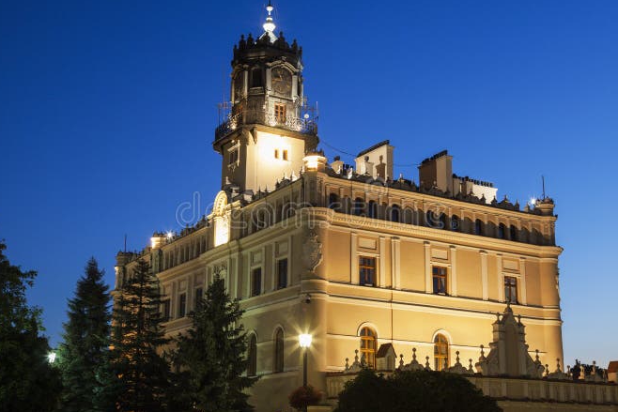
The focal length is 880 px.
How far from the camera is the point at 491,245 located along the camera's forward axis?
55810mm

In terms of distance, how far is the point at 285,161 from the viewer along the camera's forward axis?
6238cm

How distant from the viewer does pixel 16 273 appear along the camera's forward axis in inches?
1561

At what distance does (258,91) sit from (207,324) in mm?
24480

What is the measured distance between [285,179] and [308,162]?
132 inches

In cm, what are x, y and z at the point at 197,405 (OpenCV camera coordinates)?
(-511, 918, 4063)

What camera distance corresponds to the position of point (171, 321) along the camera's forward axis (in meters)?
67.4

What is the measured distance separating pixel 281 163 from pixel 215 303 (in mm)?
21091

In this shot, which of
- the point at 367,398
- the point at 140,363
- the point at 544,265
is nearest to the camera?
the point at 367,398

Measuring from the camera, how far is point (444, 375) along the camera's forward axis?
38.9 m

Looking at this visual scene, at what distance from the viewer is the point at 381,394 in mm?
38292

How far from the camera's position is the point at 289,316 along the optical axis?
50669mm

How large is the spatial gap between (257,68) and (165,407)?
26.9 m

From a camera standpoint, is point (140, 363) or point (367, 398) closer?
point (367, 398)

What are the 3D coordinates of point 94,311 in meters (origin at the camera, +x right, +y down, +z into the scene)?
(-14.46, 7.09, 59.68)

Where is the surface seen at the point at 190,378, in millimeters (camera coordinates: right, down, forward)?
(-5562, 8091, 41438)

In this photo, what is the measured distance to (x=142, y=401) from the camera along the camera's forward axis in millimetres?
46793

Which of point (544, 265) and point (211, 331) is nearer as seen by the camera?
point (211, 331)

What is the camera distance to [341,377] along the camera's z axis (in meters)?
46.9

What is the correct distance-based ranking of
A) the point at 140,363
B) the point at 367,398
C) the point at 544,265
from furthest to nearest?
the point at 544,265 > the point at 140,363 > the point at 367,398

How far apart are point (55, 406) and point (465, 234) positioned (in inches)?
1024

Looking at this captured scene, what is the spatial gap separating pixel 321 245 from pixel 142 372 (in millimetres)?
11985

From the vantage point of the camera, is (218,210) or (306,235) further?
(218,210)
